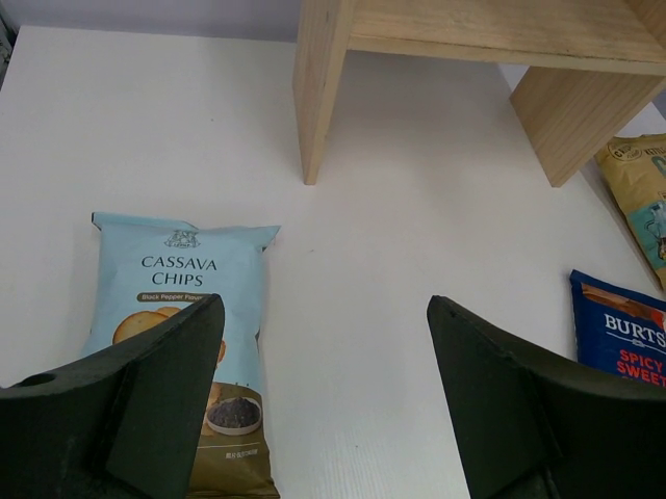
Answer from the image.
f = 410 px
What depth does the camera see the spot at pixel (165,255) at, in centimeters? 36.8
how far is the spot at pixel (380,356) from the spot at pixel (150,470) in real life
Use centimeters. 37.0
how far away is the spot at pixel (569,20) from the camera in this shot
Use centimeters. 44.4
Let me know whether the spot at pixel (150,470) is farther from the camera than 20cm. no
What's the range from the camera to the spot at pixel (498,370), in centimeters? 9.0
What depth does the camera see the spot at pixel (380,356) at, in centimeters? 44.1
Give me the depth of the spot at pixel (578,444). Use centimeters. 6.1
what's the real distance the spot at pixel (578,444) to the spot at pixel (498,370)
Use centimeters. 2.9
